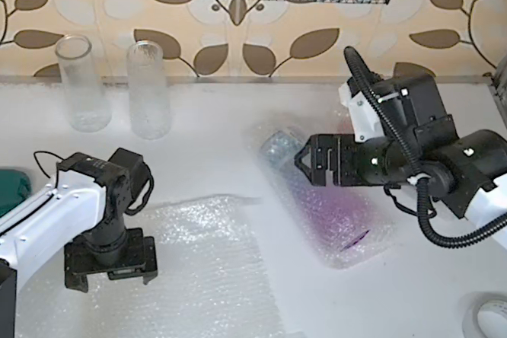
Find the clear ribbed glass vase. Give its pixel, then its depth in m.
(151, 108), 1.092 m
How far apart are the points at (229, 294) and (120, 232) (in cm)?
26.3
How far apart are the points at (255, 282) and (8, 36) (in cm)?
72.2
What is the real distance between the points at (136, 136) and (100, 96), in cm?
10.8
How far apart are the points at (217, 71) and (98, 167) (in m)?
0.636
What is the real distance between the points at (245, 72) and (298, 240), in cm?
43.3
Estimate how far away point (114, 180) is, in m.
0.664
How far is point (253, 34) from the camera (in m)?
1.176
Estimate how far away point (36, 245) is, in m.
0.530
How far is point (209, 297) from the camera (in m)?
0.916
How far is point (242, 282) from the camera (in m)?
0.937
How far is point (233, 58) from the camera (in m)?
1.228
